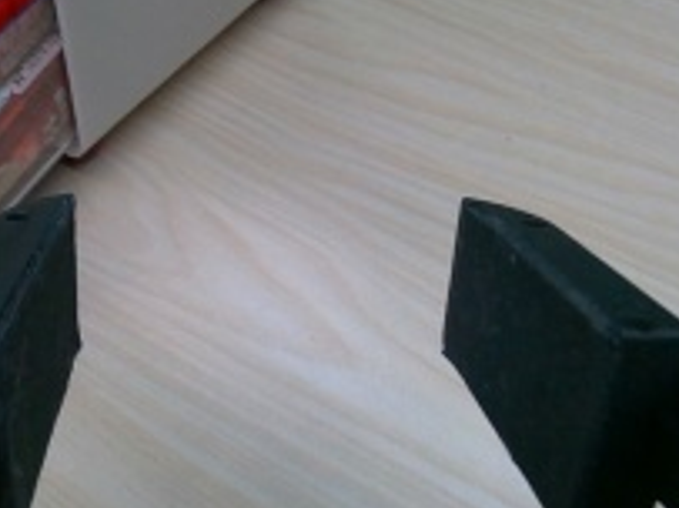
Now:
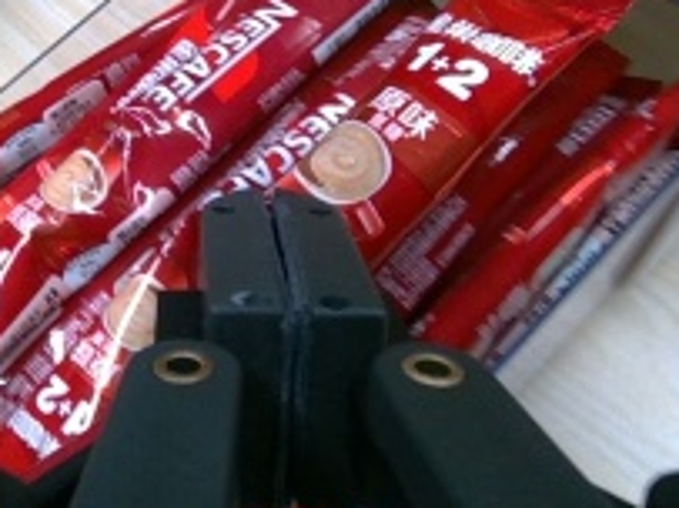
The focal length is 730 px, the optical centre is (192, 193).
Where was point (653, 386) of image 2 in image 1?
[124, 223]
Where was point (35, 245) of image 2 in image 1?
out of view
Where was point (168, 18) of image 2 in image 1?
out of view
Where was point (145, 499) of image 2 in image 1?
on the gripper
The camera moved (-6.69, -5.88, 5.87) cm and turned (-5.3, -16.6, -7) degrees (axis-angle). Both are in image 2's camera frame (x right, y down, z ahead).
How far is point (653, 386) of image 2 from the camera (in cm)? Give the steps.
In image 1: (124, 223)
Lens distortion: small
With the camera's turn undone = (124, 223) rotated by (5.3, 16.6, 7) degrees = (338, 160)
Parallax in x = 338 - 653 = -315 px
Pixels from centre = 338 - 192 = 146 px
Depth = (focal length * move right - pixels from centre * move ahead) / parallax = (730 * (-6.69) - 146 * 5.87) / (-315) = (-4883.7 - 857.02) / (-315) = -5740.72 / (-315) = 18.2 cm
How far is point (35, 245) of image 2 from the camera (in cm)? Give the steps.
In image 1: out of view, so can't triangulate
Depth by eye: about 14.6 cm
